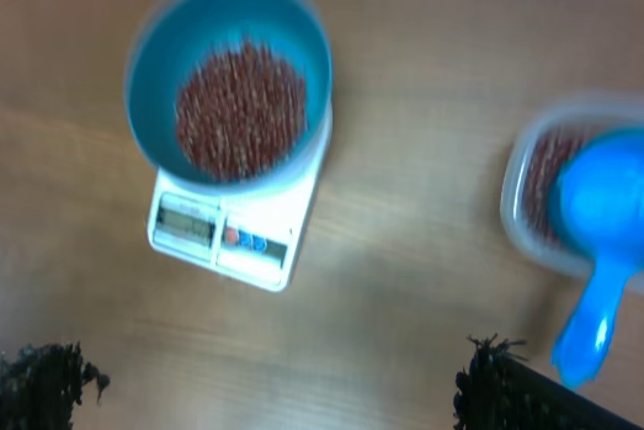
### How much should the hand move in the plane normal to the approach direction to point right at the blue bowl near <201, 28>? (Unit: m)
The in-plane displacement from the gripper axis to the blue bowl near <201, 28> amounts to 0.07 m left and 0.08 m up.

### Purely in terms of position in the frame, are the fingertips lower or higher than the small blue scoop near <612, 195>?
In the frame, the fingertips appear lower than the small blue scoop near <612, 195>.

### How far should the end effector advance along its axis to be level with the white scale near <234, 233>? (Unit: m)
0.27 m ahead.

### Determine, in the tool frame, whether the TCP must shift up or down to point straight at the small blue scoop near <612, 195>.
Go down.

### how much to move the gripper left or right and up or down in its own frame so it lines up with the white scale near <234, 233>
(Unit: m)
It's 0.04 m left and 0.10 m down in the gripper's frame.

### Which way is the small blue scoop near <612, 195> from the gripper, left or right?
right

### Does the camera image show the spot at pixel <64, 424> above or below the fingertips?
In the camera image, the spot at pixel <64, 424> is below the fingertips.

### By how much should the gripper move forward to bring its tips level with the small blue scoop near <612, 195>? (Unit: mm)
Roughly 205 mm ahead of the tips.

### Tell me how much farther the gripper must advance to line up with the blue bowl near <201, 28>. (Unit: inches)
Approx. 12 in.

